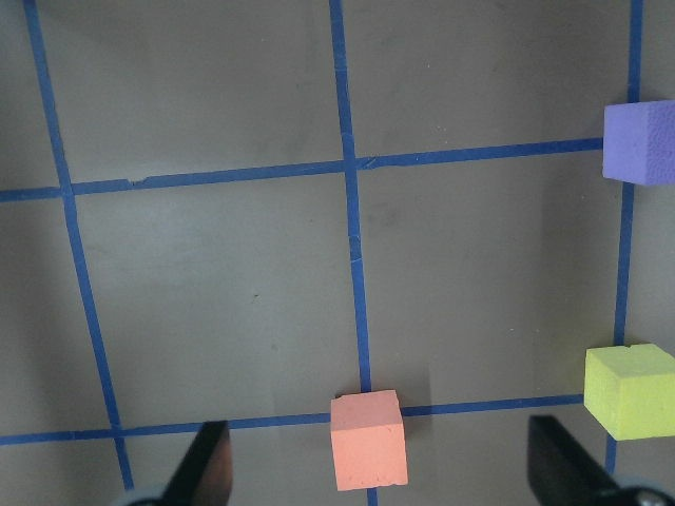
From the wrist cam's viewpoint, getting the tool on the purple foam cube means going up.
Horizontally, the purple foam cube is offset from the gripper to the right.
Measured along the approach axis, the fingertips are short of the block at column 366, row 422 by 247 millimeters.
